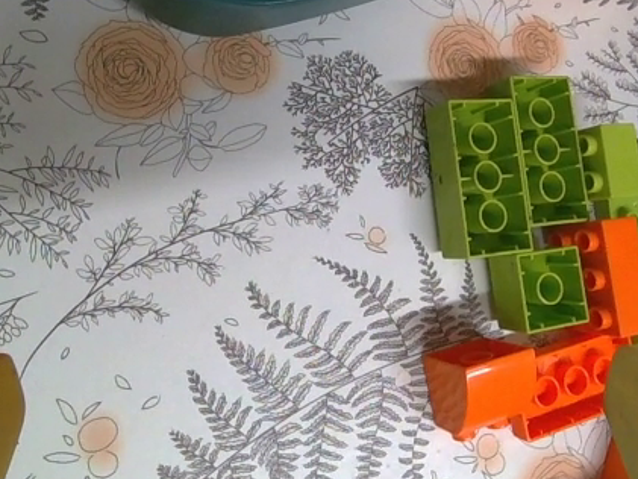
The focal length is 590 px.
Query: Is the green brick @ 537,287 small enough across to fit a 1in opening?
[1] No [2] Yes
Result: 1
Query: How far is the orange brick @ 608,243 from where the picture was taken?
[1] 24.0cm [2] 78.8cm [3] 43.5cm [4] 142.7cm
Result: 1
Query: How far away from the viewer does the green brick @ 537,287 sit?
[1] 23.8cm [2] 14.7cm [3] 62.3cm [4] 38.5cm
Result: 1
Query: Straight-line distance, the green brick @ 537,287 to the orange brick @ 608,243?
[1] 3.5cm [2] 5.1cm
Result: 1
